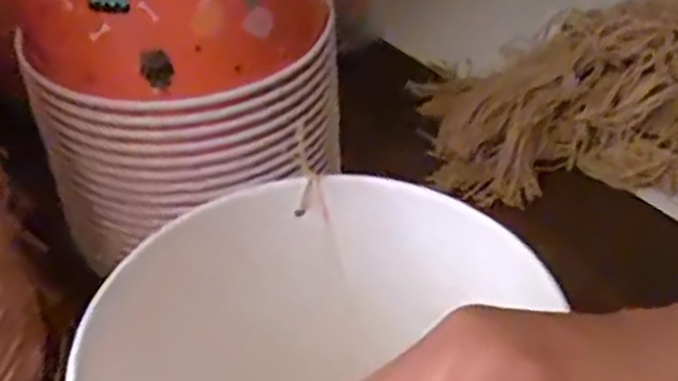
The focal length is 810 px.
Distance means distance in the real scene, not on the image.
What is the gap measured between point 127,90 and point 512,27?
530mm

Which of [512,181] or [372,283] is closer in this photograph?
[372,283]

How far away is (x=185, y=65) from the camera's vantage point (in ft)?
1.226

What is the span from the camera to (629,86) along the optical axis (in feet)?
1.709

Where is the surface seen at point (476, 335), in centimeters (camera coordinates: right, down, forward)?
(3.2, 3.4, 18.7)

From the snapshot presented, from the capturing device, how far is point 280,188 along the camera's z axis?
0.330 meters

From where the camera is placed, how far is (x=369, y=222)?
0.330 meters

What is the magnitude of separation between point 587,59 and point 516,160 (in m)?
0.100

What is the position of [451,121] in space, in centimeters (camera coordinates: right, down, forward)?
(7.8, -4.8, 56.1)

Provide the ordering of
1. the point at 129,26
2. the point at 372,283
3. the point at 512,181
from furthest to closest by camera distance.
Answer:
the point at 512,181
the point at 129,26
the point at 372,283

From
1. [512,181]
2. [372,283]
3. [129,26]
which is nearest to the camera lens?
[372,283]

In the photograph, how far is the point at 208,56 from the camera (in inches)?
14.75

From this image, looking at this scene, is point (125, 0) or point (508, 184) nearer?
point (125, 0)

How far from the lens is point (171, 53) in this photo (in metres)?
0.369

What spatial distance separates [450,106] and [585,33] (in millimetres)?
107

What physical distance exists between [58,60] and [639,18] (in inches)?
15.06

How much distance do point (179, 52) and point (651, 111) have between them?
31.2cm

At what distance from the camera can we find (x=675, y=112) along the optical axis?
1.686 feet

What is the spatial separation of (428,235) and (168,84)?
142 millimetres

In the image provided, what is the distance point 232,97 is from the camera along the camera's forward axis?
15.35 inches

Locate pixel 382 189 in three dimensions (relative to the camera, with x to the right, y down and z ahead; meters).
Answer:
(0.018, 0.000, 0.329)

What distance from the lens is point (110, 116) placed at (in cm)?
39.6
